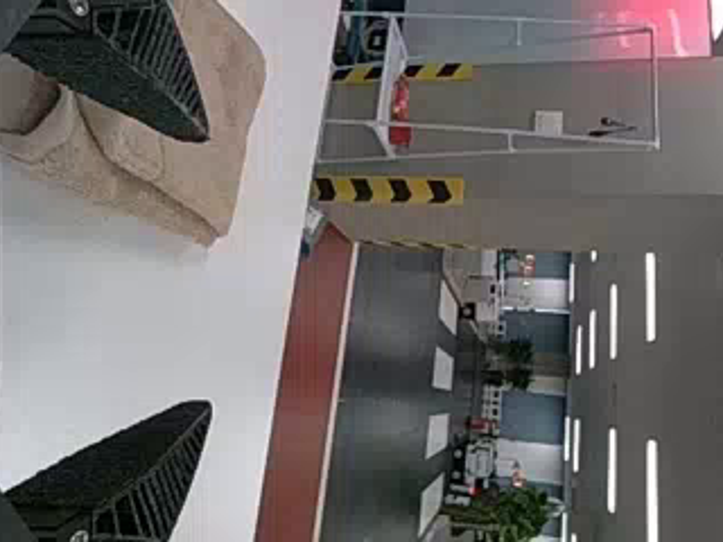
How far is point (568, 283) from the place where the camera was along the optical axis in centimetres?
1107.7

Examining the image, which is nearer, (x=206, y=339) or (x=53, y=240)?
(x=53, y=240)

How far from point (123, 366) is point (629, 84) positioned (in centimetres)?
241.5

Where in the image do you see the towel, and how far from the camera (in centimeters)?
(227, 111), 40.8 centimeters

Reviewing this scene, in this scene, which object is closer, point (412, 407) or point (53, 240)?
point (53, 240)

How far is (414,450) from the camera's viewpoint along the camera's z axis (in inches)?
219.32

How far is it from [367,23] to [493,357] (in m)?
11.131

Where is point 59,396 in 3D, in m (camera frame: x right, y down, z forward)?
(-0.186, 0.078, 0.322)

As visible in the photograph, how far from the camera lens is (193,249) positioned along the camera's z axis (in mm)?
432

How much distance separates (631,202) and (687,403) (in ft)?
11.336

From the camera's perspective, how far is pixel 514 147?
7.224ft

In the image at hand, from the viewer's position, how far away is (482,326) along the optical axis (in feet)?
34.692

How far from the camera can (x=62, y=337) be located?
32.1 centimetres

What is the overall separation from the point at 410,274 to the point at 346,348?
183.4 centimetres

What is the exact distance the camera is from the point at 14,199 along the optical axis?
286mm

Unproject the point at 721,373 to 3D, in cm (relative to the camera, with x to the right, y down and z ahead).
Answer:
(295.7, 84.6, 374.2)

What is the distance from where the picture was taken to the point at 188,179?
1.168 feet
